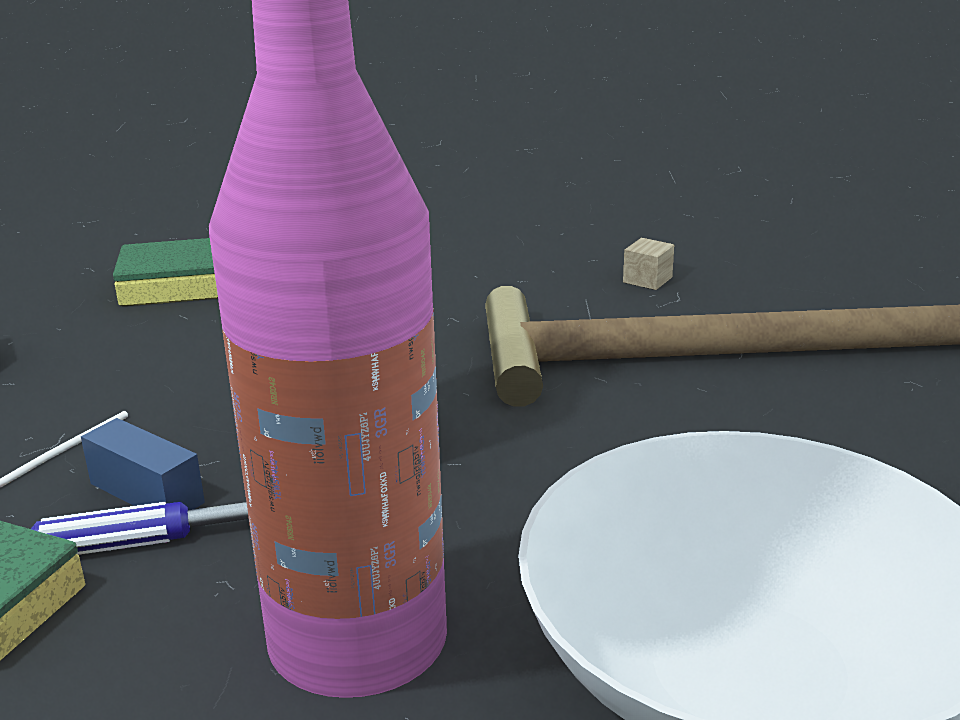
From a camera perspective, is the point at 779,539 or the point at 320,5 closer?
the point at 320,5

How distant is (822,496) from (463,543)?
164 mm

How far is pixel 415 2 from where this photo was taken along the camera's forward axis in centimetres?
175.4

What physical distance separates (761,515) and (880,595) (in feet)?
0.20

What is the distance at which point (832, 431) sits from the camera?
0.61 metres

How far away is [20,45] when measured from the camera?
5.029 ft

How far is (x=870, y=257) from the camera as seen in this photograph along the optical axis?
828 millimetres

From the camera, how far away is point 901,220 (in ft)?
2.93

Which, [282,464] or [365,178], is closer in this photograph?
[365,178]

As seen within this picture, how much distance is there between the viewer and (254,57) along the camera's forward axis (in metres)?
1.44

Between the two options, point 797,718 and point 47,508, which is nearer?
point 797,718

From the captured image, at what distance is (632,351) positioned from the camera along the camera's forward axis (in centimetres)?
68.2

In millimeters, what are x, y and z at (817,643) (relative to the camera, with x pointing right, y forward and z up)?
(138, 463, -116)

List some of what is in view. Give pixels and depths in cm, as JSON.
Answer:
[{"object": "block", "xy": [648, 263], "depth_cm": 77.8}, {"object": "sponge", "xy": [165, 272], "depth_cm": 76.9}]

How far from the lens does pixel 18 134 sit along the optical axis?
115.4 centimetres

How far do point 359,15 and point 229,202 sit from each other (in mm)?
1382

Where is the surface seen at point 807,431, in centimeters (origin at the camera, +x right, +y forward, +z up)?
(17.8, 61.6, -3.9)

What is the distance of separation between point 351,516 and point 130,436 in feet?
0.69
